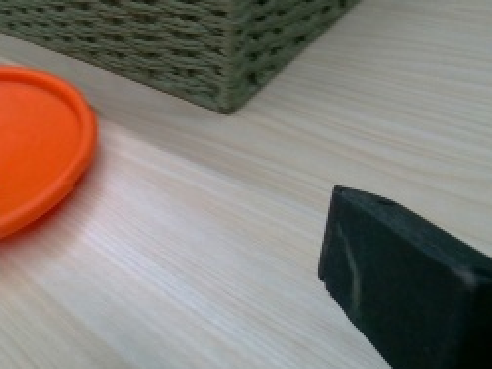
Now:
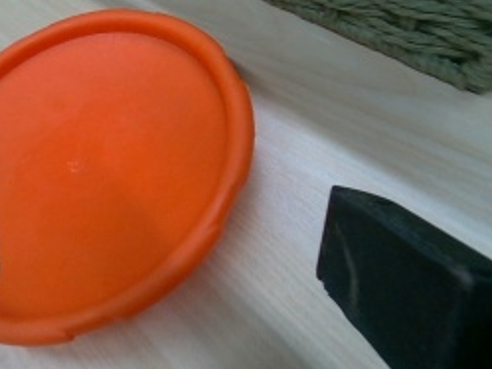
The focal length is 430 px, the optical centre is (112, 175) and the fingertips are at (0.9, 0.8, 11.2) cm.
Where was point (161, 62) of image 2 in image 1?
[37, 99]
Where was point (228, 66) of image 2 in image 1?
[85, 102]
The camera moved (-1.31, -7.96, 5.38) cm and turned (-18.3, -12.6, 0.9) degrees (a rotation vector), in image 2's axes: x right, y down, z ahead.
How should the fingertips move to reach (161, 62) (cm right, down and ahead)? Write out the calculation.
Match in image 1: (37, 99)
Lens distortion: small
With the camera's turn undone = (37, 99) rotated by (18.3, 12.6, -0.9) degrees = (128, -54)
Disparity in y = -54 − 62 = -116 px
Pixels from centre = -54 − 175 = -229 px
Depth = (focal length × move down − pixels from centre × move ahead) ÷ disparity = (430 × (-7.96) − (-229) × 5.38) ÷ (-116) = (-3422.8 − (-1232.02)) ÷ (-116) = -2190.78 ÷ (-116) = 18.9 cm
Right of the camera = (x − centre x) × depth ÷ focal length = (161 − 112) × 18.9 ÷ 430 = 2.2 cm
Down from the camera = (y − centre y) × depth ÷ focal length = (62 − 175) × 18.9 ÷ 430 = -5.0 cm
Offset = (right, down, depth) − fingertips = (2.2, -5.0, 18.9) − (0.9, 0.8, 11.2) = (1.3, -5.8, 7.7) cm
Would the fingertips close on that exact spot? no
